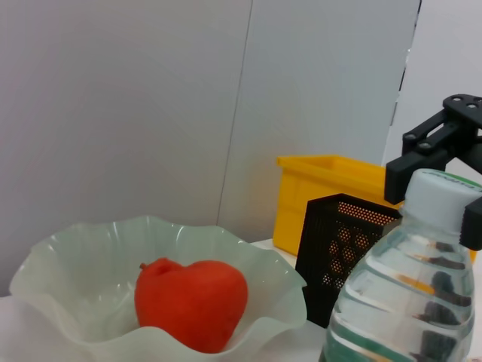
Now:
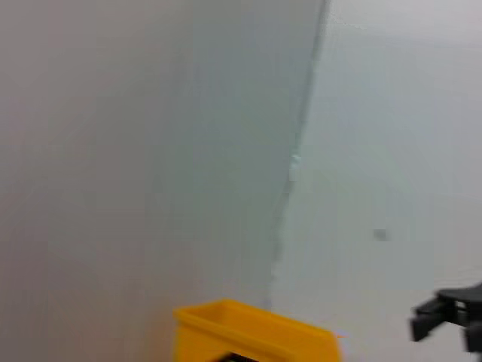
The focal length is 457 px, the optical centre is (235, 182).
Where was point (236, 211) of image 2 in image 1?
[347, 58]
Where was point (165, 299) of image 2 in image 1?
[264, 148]
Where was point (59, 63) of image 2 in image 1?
out of view
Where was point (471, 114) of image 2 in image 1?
out of view
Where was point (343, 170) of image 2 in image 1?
out of view
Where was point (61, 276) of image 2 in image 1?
[153, 104]
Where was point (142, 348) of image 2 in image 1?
[240, 197]
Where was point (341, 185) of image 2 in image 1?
[480, 30]
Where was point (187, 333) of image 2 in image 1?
[287, 179]
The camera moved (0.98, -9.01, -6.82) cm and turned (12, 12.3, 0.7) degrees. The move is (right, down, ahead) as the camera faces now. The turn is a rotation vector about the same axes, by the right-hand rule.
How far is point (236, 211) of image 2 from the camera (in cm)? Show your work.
Match in image 1: (347, 58)
Lens distortion: small
Without the rotation = (347, 58) rotated by (-12, -12.3, -0.7) degrees = (244, 158)
Shift in y = 158 − 211 = -53 px
Pixels from centre = 158 − 182 = -24 px
Depth = (focal length × move down − pixels from centre × move ahead) / shift = (457 × (-9.01) − (-24) × (-6.82)) / (-53) = (-4117.57 − 163.68) / (-53) = -4281.25 / (-53) = 80.8 cm
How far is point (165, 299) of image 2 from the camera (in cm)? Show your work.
Match in image 1: (264, 148)
Lens distortion: small
Without the rotation = (264, 148) rotated by (-12, -12.3, -0.7) degrees = (165, 245)
Shift in y = 245 − 299 = -54 px
Pixels from centre = 245 − 182 = 63 px
Depth = (focal length × move down − pixels from centre × move ahead) / shift = (457 × (-9.01) − 63 × (-6.82)) / (-54) = (-4117.57 − (-429.66)) / (-54) = -3687.91 / (-54) = 68.3 cm
